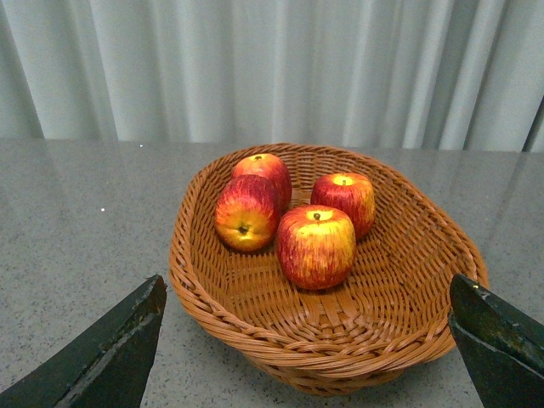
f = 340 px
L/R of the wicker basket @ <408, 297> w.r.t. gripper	right
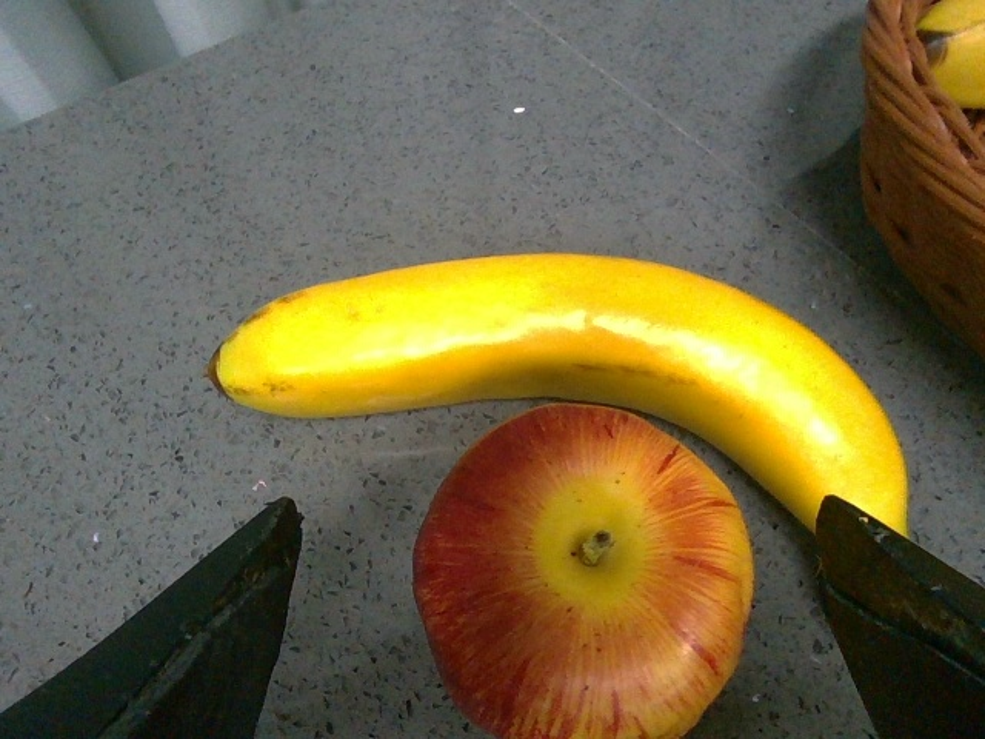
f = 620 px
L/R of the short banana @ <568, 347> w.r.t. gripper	right
